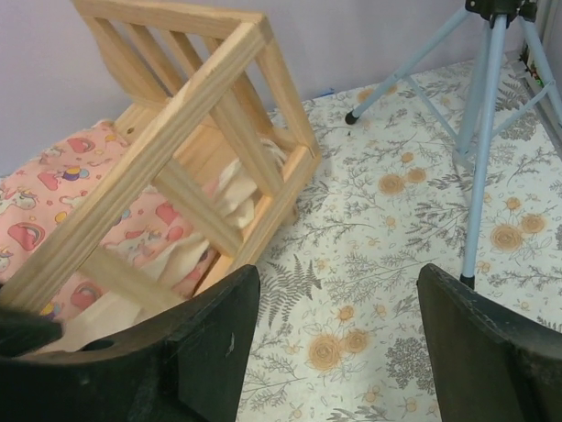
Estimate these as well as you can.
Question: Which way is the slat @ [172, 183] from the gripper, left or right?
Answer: Left, I think.

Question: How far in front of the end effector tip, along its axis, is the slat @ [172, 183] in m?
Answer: Still 0.165 meters.

